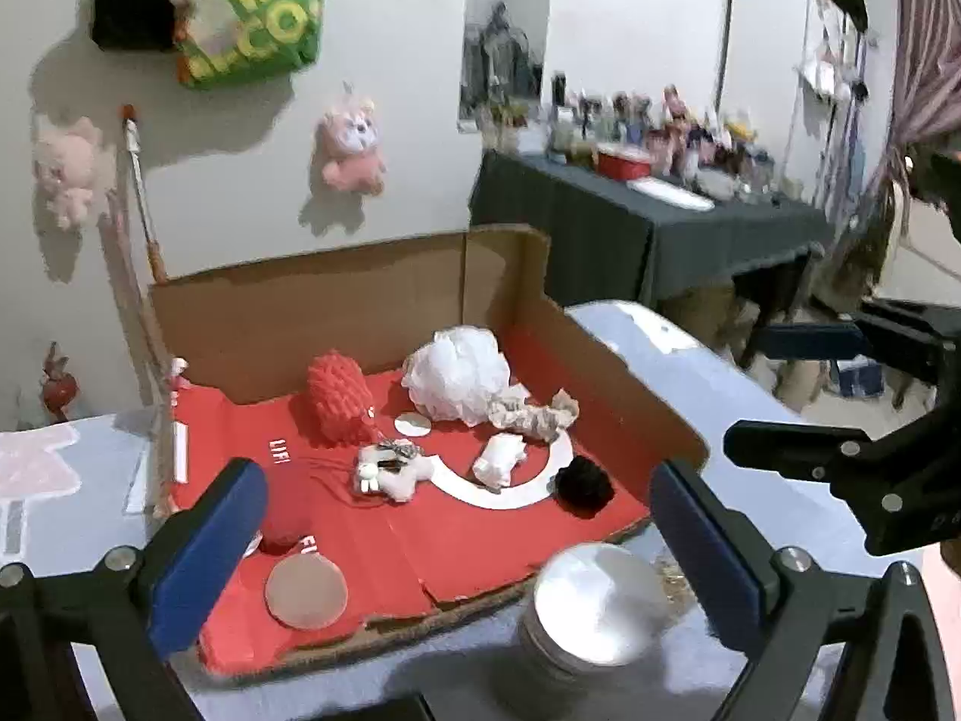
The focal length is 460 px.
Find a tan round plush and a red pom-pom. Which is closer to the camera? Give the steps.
Tan round plush: pixel (306, 586), depth ~ 25.1 cm
Red pom-pom: pixel (340, 392), depth ~ 36.1 cm
Comparison: 25.1 < 36.1
Closer to the camera: tan round plush
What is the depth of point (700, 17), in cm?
143.0
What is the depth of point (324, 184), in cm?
119.7
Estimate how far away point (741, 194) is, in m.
1.20
